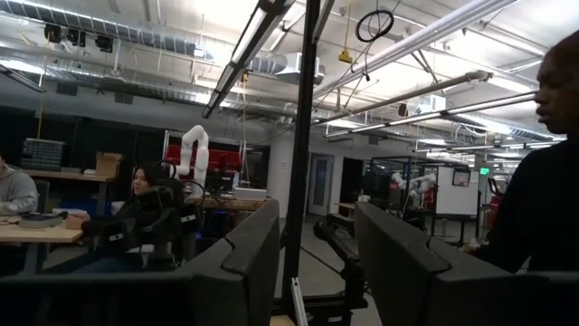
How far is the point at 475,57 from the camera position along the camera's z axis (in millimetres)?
3729

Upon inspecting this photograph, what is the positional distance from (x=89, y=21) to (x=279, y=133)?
3284mm

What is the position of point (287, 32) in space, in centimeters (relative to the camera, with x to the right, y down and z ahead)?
(-5.6, -168.1, 366.6)

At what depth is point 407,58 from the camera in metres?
3.946

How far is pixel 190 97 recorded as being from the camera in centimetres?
494.5

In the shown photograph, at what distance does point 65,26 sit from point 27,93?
1.846 meters

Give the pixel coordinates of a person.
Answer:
(542, 181)

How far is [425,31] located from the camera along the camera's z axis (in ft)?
9.118

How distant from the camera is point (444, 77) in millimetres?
4234

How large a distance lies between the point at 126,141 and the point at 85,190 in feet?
3.085

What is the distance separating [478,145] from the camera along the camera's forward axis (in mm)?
5477

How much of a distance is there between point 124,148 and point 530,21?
18.020ft

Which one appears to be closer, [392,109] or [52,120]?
[52,120]

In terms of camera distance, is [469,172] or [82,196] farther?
[469,172]

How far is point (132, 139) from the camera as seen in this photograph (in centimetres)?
468.6

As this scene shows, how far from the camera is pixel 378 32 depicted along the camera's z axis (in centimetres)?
250.2

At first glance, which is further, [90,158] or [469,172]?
[469,172]

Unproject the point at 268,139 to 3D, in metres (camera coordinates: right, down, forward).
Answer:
(-0.443, -0.512, 5.548)
